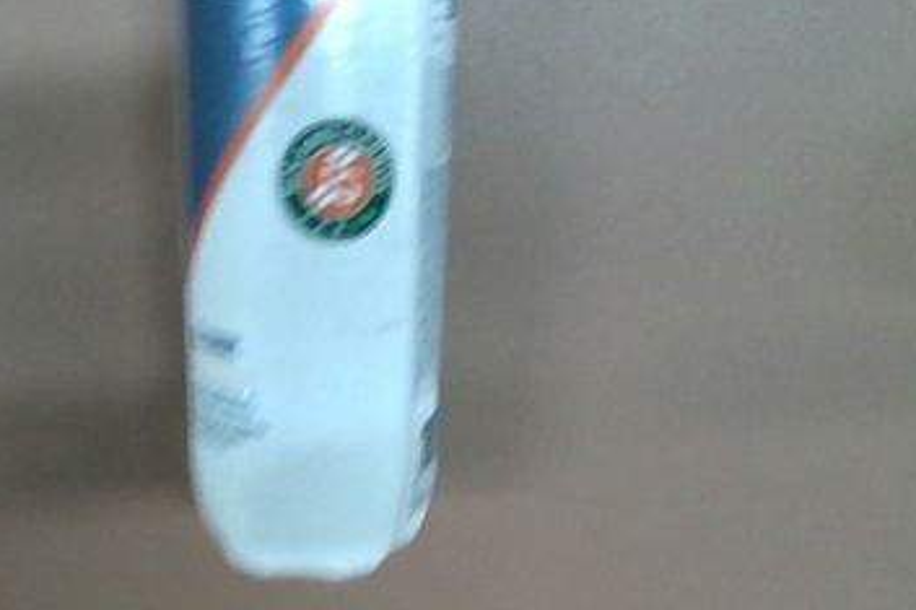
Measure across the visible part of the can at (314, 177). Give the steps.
Physical span ≈ 6.9 cm
Endpoints: (189, 171), (448, 184)
Span in the image = √((448 - 189)² + (184 - 171)²) = 259 px
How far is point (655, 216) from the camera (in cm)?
32.3
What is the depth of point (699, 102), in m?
0.310
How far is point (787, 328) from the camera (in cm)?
33.5
